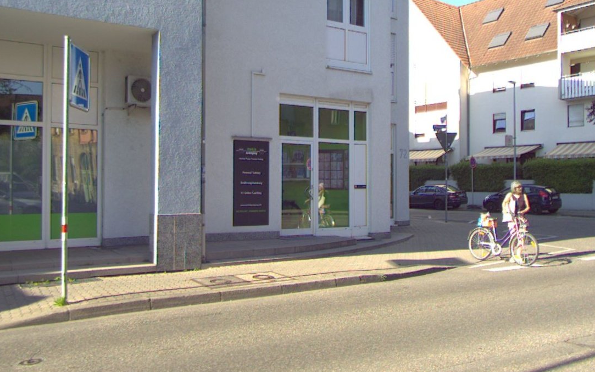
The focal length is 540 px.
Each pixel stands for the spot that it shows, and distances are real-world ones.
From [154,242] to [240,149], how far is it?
342 centimetres

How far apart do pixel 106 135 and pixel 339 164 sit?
6281 mm

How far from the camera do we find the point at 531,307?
8031 millimetres

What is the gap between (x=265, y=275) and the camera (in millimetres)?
10114

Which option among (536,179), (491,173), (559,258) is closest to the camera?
(559,258)

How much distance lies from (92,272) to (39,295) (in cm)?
156

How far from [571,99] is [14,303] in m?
34.2

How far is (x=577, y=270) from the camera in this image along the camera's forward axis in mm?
11301

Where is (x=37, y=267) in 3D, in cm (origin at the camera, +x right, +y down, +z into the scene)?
(-472, 143, 958)

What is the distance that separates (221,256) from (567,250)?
8.84 m

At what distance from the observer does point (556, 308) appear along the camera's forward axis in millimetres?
7996

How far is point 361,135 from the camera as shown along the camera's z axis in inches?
550

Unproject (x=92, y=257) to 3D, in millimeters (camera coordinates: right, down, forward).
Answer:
(-3952, 1322, 10209)

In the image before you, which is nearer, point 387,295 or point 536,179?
point 387,295

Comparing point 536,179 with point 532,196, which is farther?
point 536,179

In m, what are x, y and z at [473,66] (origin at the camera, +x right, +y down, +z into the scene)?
(12.44, -8.23, 39.19)

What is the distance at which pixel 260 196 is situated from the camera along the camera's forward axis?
12.0 meters

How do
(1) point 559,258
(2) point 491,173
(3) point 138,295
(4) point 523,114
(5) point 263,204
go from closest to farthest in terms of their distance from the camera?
(3) point 138,295 < (5) point 263,204 < (1) point 559,258 < (2) point 491,173 < (4) point 523,114

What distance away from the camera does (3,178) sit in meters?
9.32

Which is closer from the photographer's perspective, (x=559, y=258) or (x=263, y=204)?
(x=263, y=204)

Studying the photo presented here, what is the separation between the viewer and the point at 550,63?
3505cm

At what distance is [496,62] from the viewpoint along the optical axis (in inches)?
1489

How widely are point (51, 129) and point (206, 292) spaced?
4.09 metres
